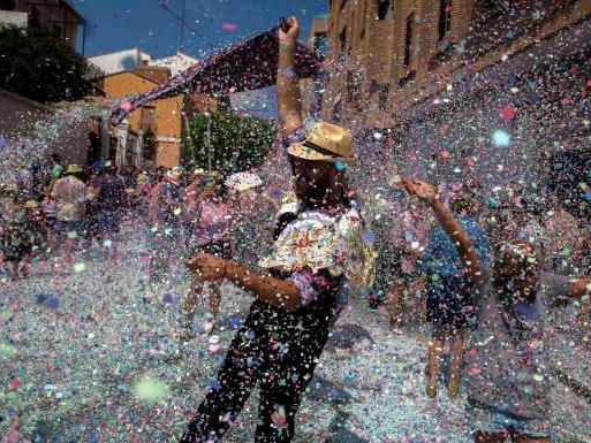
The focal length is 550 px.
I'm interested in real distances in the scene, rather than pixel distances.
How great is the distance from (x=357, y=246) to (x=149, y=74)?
4938 centimetres

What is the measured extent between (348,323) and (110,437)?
3297 mm

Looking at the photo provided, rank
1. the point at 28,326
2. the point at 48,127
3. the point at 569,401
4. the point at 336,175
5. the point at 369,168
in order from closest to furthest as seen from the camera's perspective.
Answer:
the point at 336,175
the point at 569,401
the point at 28,326
the point at 369,168
the point at 48,127

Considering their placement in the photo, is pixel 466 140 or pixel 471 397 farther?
pixel 466 140

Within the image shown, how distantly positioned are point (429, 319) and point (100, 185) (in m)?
7.24

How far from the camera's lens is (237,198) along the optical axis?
548cm

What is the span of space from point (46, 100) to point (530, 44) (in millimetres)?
25018

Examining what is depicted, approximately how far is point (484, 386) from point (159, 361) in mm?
2659

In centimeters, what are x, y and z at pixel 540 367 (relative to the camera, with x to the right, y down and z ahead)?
(107, 64, 234)

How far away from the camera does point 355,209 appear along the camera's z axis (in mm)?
2136

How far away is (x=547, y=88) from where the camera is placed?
7.87m

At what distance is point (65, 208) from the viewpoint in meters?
8.84

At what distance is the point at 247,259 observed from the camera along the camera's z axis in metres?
7.28

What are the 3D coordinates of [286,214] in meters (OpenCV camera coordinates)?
(-0.04, -0.03, 2.20)

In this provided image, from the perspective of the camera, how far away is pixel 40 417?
10.2ft

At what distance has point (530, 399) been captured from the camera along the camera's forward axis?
89.8 inches

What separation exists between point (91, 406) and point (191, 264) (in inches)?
81.5

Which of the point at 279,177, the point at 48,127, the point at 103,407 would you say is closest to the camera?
the point at 103,407

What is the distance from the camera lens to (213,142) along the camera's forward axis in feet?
103

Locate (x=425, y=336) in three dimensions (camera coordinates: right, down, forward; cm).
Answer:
(136, 120, 564)

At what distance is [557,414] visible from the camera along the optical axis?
3.70m

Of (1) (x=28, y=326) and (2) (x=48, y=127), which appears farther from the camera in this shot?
(2) (x=48, y=127)

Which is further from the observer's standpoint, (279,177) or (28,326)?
(279,177)
